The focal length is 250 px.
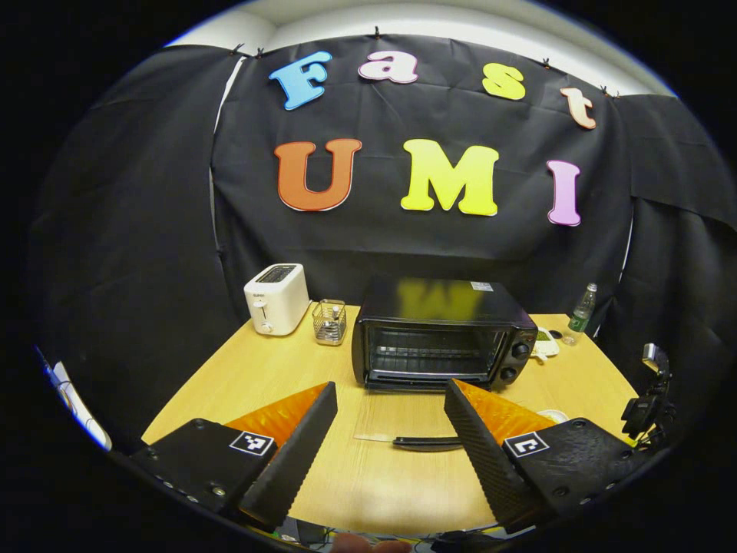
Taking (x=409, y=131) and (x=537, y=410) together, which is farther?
(x=409, y=131)

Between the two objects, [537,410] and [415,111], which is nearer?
[537,410]

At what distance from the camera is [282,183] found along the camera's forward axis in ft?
2.456

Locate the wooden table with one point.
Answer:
(399, 468)

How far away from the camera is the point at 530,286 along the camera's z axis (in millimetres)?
763

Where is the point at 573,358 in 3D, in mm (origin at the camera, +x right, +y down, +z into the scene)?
(516, 239, 429)

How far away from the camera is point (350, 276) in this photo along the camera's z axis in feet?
2.756

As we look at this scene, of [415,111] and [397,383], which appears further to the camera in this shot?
[415,111]

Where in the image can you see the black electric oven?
[441, 338]

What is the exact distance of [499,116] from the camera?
587 millimetres

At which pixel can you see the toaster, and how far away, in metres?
(277, 299), 0.563 metres

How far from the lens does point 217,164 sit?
2.268 ft

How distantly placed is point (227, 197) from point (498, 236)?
3.155 feet

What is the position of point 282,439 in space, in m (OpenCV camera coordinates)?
(-0.039, 0.076, 0.076)

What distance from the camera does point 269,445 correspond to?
0.214 feet

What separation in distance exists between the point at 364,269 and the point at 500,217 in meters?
0.506

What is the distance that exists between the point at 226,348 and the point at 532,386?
0.723 meters

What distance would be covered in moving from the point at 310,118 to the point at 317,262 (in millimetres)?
585

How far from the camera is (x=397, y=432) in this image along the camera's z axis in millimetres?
331

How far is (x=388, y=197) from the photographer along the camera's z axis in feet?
2.477

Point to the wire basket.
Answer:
(330, 321)
